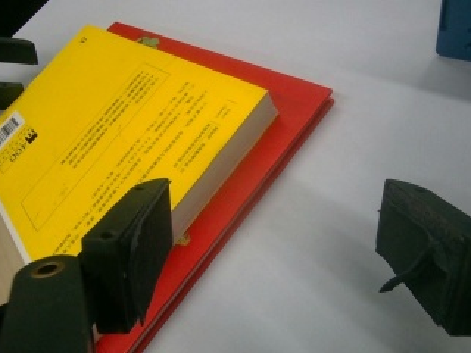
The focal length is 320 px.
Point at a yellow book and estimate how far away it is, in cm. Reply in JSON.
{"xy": [127, 116], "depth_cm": 19.1}
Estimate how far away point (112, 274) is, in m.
0.066
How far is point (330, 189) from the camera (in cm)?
15.1
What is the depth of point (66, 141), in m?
0.206
